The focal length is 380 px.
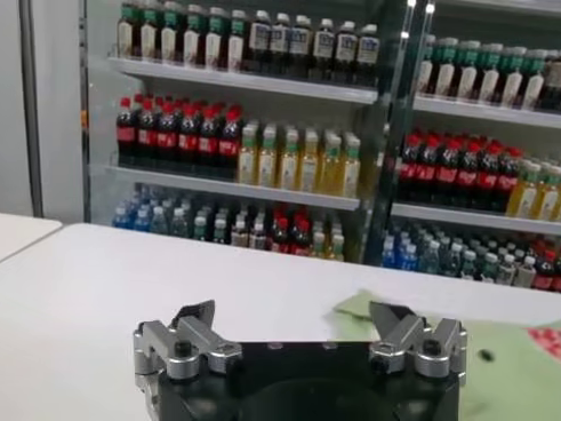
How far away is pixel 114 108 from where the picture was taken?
4.236 ft

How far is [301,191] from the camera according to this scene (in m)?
1.312

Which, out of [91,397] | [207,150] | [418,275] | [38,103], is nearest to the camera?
[91,397]

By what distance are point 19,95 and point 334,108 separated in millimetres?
1540

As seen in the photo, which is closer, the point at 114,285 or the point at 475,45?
the point at 114,285

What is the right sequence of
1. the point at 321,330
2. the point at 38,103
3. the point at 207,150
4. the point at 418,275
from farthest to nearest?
the point at 38,103 → the point at 207,150 → the point at 418,275 → the point at 321,330

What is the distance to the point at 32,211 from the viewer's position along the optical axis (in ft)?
6.472

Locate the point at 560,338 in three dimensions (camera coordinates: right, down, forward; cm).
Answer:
(35.8, 16.3, 48.4)

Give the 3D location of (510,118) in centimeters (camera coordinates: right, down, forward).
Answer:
(75.7, -30.3, 125.6)

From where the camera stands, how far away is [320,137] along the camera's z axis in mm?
1348

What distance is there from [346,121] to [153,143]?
2.499ft

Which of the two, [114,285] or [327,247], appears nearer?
[114,285]

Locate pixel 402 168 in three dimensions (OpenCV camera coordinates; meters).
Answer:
(0.417, -0.142, 1.298)

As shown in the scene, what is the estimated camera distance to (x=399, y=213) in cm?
129.8

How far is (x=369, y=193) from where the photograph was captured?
1.237 meters

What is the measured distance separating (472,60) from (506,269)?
732 millimetres

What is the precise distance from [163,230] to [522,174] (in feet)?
4.179

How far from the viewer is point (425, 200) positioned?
1.334m

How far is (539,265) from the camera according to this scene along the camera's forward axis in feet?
4.455

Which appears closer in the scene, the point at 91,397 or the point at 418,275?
the point at 91,397

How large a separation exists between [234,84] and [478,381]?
1112 mm

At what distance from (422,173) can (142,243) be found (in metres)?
1.027

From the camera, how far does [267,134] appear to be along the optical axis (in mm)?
1288
